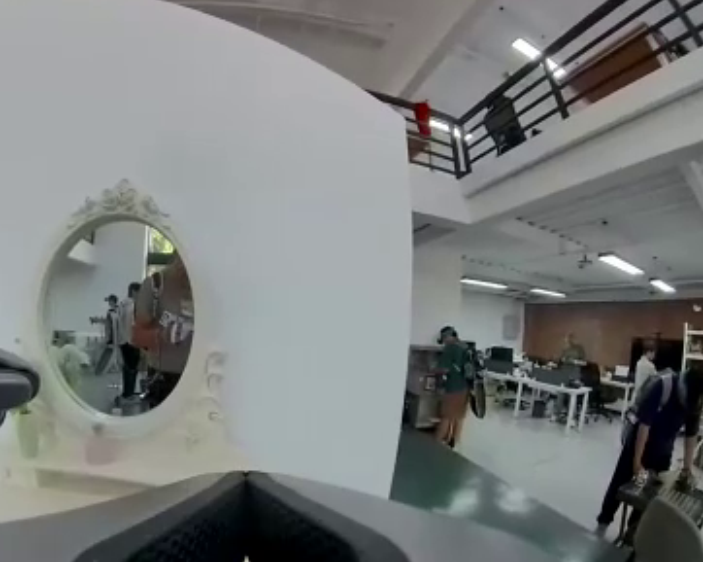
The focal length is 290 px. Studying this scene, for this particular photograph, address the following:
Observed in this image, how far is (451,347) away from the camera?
3.94 m

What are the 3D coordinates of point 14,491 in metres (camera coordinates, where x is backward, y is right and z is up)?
(-0.285, -0.781, -0.515)

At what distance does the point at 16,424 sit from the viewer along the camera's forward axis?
354 millimetres

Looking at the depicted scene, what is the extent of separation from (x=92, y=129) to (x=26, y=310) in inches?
23.11

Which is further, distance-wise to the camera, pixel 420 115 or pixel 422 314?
pixel 422 314

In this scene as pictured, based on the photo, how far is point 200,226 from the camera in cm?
73.4

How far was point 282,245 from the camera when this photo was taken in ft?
2.73

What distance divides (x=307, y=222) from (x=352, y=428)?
64.9 centimetres

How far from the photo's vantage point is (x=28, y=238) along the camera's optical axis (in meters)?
0.50

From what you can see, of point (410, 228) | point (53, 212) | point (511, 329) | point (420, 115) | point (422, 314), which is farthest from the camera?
point (511, 329)

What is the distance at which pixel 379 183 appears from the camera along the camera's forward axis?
101.0 centimetres

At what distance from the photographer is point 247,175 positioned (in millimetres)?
810

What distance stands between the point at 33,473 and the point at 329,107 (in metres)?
1.42

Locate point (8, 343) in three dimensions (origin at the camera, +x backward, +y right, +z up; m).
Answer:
(-0.437, -0.928, -0.146)

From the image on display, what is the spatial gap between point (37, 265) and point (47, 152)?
36.5 cm

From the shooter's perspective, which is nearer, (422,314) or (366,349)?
(366,349)

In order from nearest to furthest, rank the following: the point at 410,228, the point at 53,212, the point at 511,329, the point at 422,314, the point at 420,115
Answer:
the point at 53,212 → the point at 410,228 → the point at 420,115 → the point at 422,314 → the point at 511,329

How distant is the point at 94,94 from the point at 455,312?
464.5cm

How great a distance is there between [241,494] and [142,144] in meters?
0.95

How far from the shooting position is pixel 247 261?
782mm

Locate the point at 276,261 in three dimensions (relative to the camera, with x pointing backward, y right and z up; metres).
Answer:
(-0.819, -0.207, 0.058)

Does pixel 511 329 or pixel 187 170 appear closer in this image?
pixel 187 170

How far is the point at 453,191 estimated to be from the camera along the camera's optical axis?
311.1cm
